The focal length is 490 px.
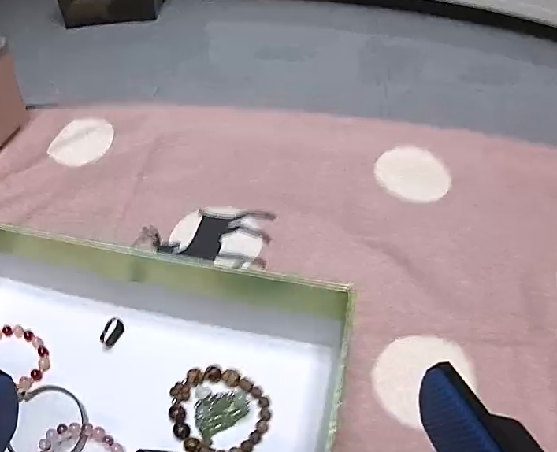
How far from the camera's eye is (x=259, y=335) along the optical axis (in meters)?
0.32

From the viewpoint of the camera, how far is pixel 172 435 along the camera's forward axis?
10.84 inches

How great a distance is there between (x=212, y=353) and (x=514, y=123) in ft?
4.12

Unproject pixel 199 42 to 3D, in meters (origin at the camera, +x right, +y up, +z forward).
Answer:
(-0.244, 0.592, 1.475)

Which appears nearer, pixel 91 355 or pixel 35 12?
pixel 91 355

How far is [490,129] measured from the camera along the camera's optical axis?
123.5 centimetres

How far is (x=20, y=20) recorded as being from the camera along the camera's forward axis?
167.4cm

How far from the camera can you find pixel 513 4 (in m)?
1.51

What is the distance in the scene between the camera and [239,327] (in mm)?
318

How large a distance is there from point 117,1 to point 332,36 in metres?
0.76

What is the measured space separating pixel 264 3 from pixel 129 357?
5.428ft

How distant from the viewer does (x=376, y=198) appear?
418mm

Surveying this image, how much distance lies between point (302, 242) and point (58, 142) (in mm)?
272

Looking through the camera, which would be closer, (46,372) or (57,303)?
(46,372)

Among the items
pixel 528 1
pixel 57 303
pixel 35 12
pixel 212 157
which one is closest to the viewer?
pixel 57 303

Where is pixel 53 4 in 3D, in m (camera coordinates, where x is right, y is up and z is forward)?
(-0.934, 0.961, 1.759)

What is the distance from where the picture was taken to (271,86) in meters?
1.32

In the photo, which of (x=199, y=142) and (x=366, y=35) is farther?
(x=366, y=35)

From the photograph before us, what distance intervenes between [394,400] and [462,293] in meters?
0.11

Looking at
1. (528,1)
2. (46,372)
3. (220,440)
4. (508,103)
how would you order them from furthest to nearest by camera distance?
1. (528,1)
2. (508,103)
3. (46,372)
4. (220,440)

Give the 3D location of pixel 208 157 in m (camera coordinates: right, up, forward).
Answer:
(-0.064, 0.064, 0.443)

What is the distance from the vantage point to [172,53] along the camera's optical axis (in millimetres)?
1429

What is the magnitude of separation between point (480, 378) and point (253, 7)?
1.64 metres
